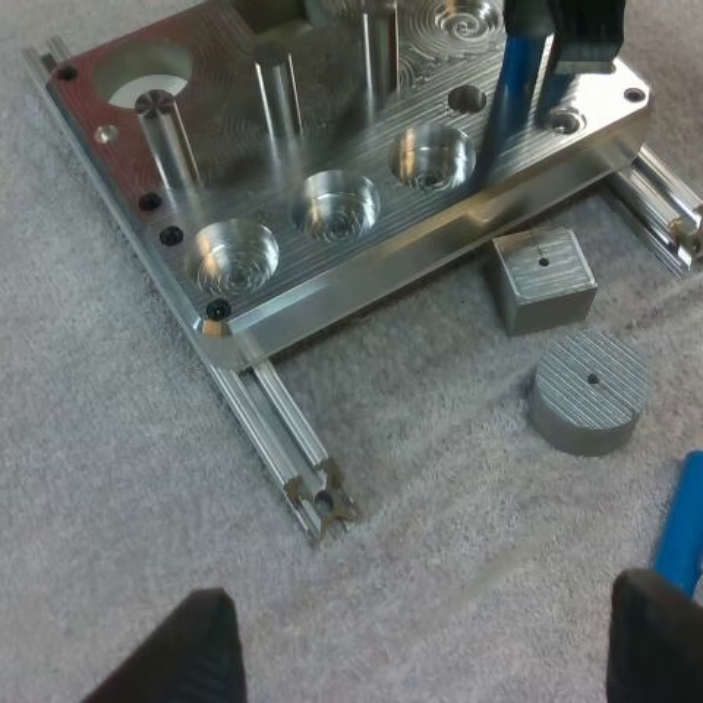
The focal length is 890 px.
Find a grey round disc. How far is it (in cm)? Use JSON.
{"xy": [586, 388], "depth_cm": 38.4}
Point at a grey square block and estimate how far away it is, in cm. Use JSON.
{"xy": [542, 280], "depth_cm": 41.1}
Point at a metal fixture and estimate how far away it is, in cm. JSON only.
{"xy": [347, 220], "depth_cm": 40.2}
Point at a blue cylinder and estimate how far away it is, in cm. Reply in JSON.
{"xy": [522, 90], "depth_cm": 42.9}
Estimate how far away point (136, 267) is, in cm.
45.4
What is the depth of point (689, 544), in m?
0.364
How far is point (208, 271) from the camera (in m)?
0.385
